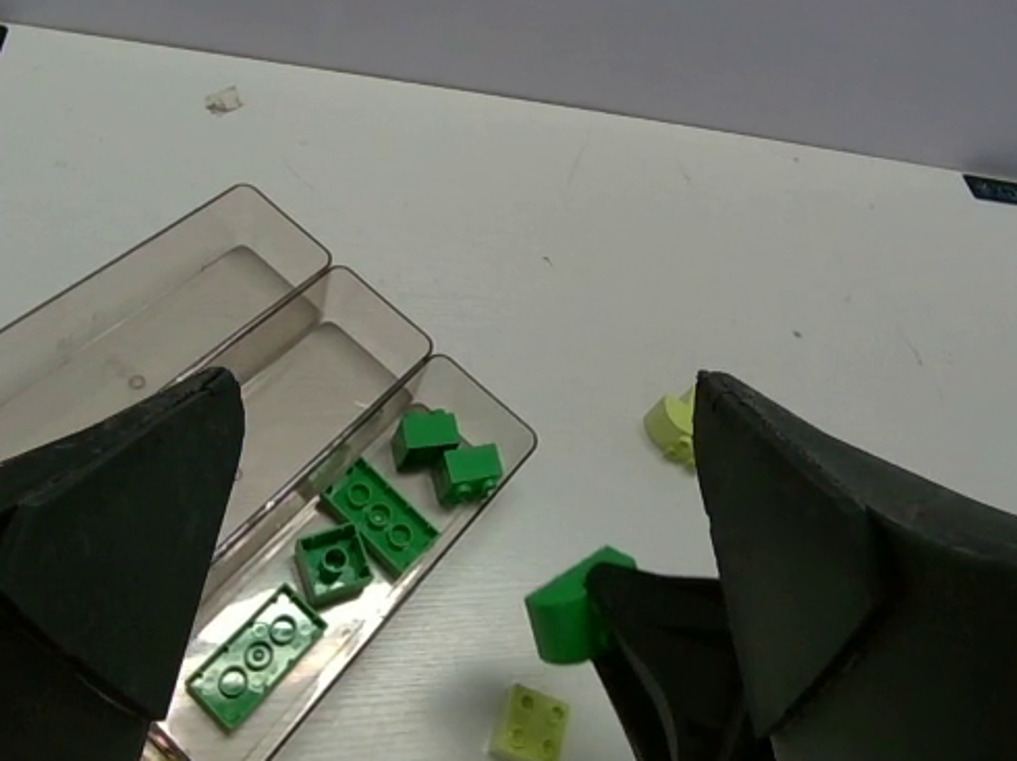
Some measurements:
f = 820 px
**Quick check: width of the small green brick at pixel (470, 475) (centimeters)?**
3.8 centimetres

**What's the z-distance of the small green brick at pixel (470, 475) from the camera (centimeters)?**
45.4 centimetres

